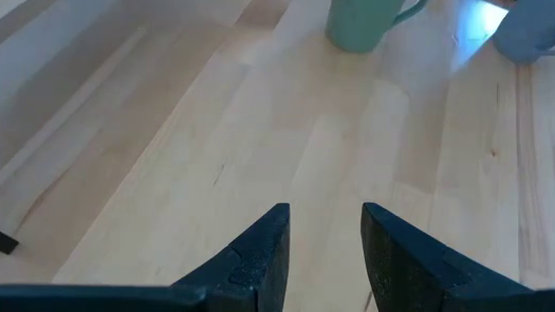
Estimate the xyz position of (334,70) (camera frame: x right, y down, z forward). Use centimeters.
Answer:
(7.1, -10.5, 41.9)

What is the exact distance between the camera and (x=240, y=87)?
384mm

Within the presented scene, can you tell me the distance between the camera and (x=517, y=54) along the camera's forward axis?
472mm

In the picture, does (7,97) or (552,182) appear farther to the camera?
(552,182)

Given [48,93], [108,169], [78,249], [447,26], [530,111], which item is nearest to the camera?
[78,249]

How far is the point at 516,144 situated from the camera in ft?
1.32

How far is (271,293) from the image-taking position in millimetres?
71

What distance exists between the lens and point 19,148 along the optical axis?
0.31m

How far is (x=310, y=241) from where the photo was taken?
30.9 cm

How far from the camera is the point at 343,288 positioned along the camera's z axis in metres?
0.29

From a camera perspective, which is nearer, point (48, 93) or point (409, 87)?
point (48, 93)

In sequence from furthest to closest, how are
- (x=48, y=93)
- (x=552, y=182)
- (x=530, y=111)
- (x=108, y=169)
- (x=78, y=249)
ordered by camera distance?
1. (x=530, y=111)
2. (x=552, y=182)
3. (x=48, y=93)
4. (x=108, y=169)
5. (x=78, y=249)

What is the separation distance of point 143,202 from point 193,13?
10.02 inches

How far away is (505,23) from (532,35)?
0.04 metres

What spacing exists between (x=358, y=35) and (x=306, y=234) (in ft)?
0.82

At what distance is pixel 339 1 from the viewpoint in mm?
393

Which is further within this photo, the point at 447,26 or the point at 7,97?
the point at 447,26

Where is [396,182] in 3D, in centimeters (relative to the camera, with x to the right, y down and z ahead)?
(12.5, 2.8, 35.2)

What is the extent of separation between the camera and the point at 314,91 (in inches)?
15.64

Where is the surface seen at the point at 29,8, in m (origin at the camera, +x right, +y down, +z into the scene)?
(-0.145, -0.086, 0.205)

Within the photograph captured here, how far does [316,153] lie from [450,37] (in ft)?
0.99

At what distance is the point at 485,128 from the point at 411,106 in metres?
0.10

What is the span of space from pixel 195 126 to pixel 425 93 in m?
0.28
